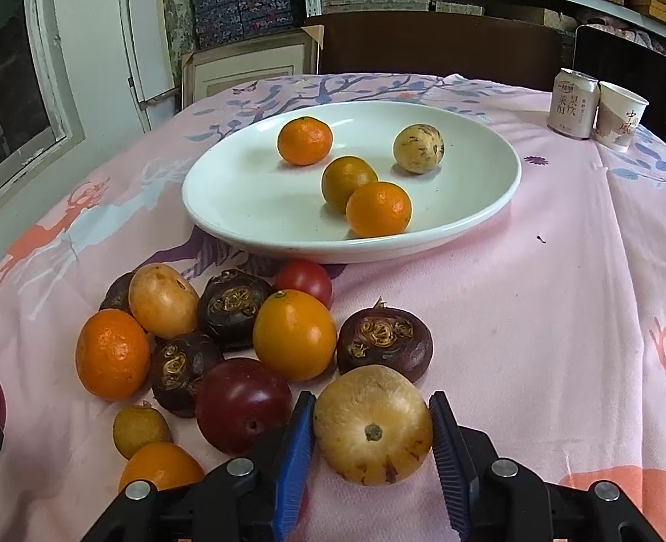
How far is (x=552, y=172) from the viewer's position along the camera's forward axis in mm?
282

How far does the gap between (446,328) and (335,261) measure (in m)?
0.065

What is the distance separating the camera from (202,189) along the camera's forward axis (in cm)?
25.6

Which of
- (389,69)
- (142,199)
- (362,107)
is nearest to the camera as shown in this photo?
(142,199)

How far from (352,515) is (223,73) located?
1521 millimetres

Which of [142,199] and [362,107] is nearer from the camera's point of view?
[142,199]

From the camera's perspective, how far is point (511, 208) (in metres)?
0.237

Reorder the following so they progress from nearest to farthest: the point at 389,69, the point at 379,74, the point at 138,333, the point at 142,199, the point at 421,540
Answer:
the point at 421,540 → the point at 138,333 → the point at 142,199 → the point at 379,74 → the point at 389,69

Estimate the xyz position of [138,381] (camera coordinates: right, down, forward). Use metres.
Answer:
(-0.096, 0.050, 0.147)

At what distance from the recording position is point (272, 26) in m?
1.192

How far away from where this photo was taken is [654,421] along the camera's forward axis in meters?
0.102

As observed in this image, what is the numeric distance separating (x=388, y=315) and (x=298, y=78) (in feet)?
2.061

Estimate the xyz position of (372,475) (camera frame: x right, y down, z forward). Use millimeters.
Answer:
(11, 65, 99)

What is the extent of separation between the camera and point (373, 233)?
19.2cm

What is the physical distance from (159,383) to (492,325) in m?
0.164

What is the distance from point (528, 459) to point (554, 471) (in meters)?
0.013

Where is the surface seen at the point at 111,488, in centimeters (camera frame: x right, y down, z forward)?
(-10.7, 9.4, 11.6)

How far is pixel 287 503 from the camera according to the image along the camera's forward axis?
70 millimetres

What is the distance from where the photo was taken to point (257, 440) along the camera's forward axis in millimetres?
92

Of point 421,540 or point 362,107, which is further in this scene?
point 362,107

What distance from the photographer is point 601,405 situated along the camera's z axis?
0.116m

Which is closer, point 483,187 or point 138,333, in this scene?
point 138,333

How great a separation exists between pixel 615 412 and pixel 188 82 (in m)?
1.672
